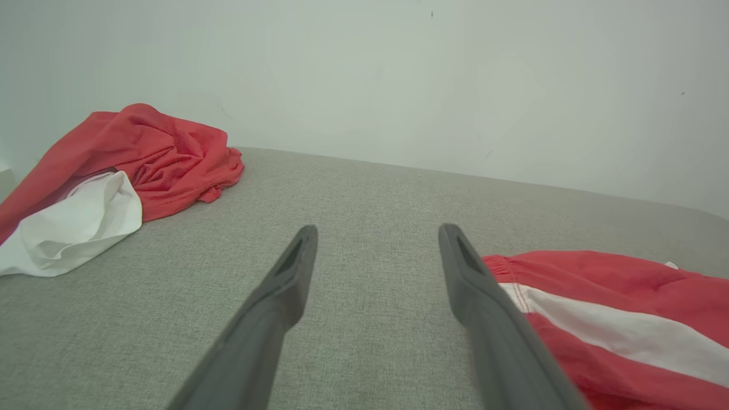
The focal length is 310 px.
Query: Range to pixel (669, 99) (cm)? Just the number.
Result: 61.5
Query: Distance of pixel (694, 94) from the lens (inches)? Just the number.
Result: 23.9
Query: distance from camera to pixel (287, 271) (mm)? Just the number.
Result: 87
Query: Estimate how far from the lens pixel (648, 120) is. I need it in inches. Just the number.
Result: 25.0
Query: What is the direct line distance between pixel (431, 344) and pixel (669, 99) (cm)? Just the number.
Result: 79.7
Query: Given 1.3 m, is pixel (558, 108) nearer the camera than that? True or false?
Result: true
